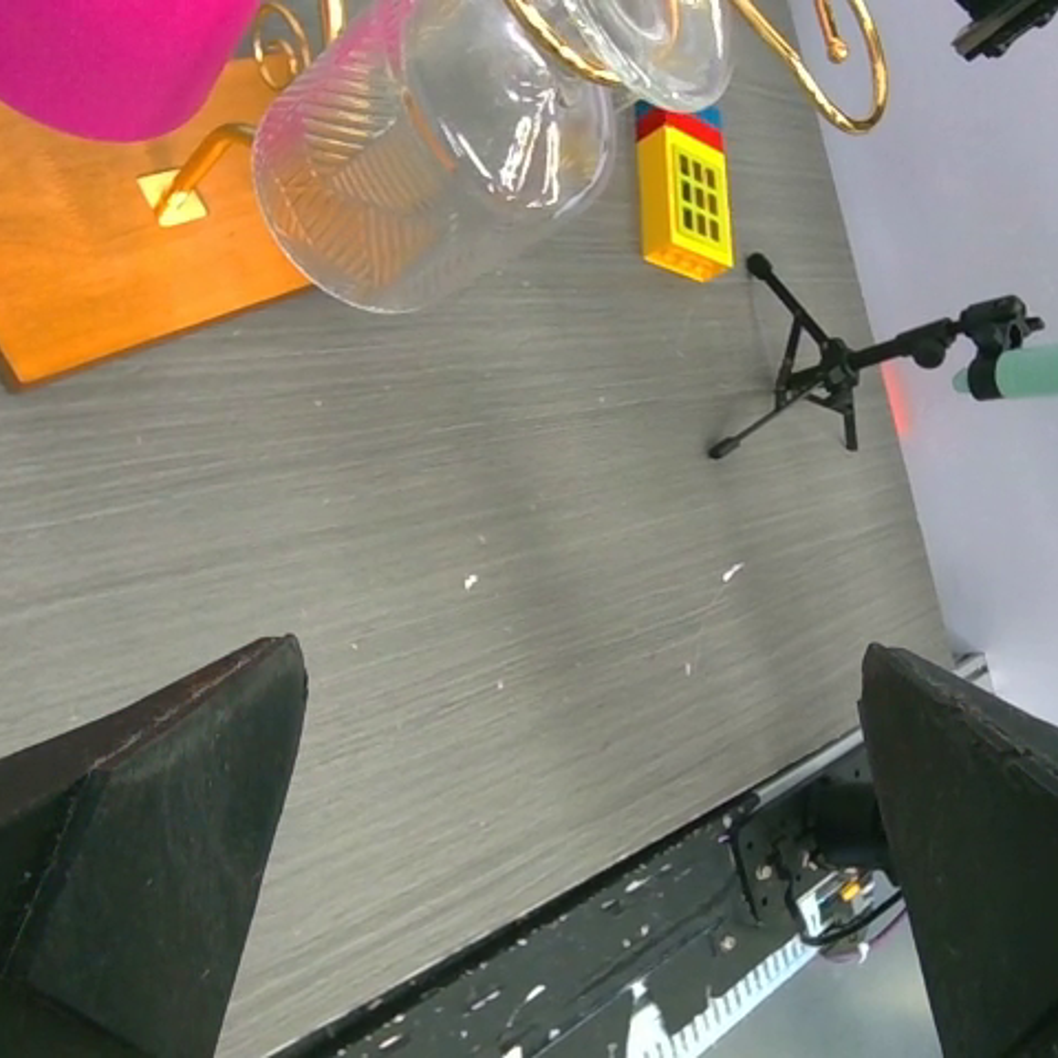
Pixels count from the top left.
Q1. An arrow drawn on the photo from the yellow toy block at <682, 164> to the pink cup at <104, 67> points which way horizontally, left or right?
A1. left

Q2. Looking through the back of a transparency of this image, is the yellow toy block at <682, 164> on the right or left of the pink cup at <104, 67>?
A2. left

